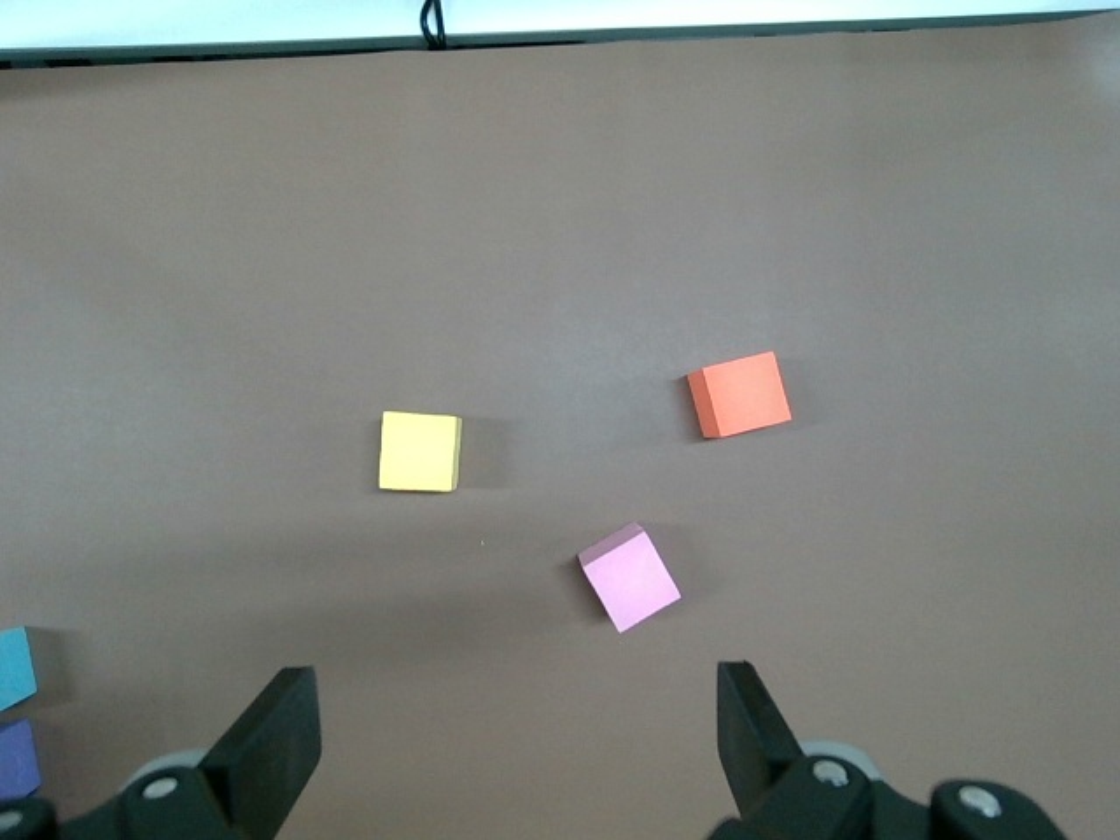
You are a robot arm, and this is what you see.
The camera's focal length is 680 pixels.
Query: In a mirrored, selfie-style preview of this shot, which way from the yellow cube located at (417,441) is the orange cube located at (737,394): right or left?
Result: left
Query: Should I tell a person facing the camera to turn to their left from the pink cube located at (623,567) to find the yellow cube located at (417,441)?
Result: no
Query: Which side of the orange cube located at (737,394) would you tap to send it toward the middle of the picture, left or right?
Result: right
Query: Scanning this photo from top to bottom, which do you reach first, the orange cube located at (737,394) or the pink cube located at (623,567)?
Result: the orange cube
